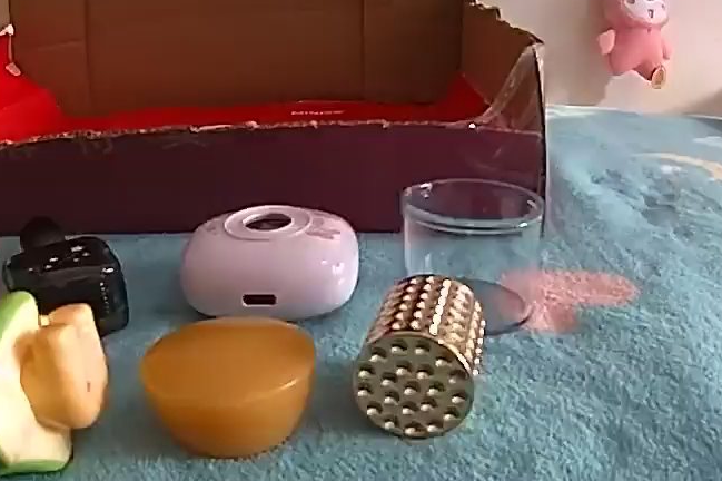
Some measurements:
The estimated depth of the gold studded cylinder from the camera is 13 cm.
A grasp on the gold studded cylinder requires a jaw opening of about 2 cm.
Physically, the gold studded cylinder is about 4 cm in length.
